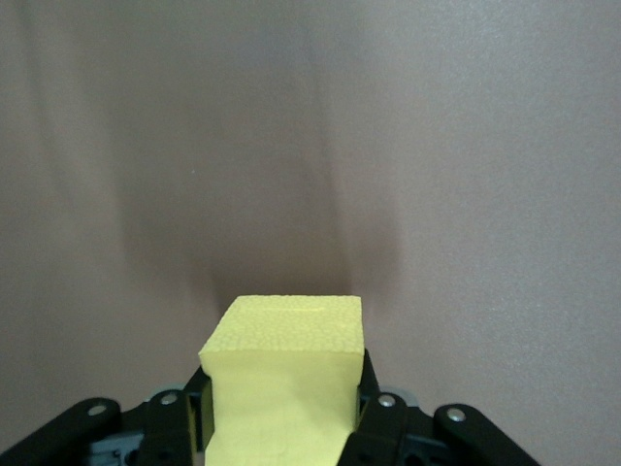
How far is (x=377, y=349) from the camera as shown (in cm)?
19.2

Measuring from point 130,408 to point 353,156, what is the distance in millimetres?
198

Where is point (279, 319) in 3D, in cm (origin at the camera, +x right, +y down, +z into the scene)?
(-1.3, 3.2, 14.4)

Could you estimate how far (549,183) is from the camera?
167 millimetres

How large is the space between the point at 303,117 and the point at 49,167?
0.504 ft

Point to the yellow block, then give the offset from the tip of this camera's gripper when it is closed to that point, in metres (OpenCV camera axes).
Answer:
(286, 373), offset (0.002, -0.018, -0.041)

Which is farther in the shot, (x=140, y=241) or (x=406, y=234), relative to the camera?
(x=140, y=241)

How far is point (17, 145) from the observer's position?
0.723ft

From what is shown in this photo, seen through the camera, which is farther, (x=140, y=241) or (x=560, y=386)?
(x=140, y=241)

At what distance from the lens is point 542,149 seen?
166 mm

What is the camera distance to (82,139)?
211 millimetres

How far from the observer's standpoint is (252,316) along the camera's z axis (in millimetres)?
148

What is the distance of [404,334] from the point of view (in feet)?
0.62

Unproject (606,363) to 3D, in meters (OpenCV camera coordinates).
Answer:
(0.135, 0.058, 0.171)

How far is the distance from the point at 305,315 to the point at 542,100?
139 mm

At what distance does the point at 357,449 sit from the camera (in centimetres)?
8.7

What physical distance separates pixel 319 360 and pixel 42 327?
0.673ft

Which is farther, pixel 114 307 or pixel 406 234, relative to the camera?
pixel 114 307
